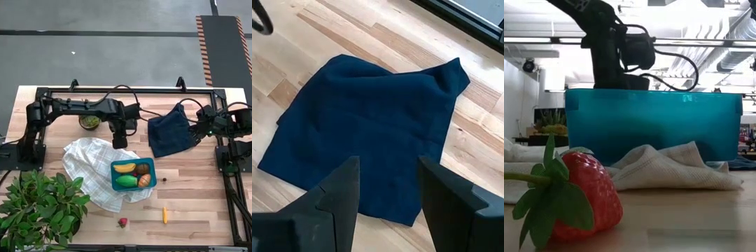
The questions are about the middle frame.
how much left or right till im lined up with the navy cloth @ <365, 133>
Tell me briefly. Something like 0.7 inches left.
How far past the fingertips, in the pointing direction, is the navy cloth @ <365, 133>? Tell me briefly. Looks like 7.5 inches.
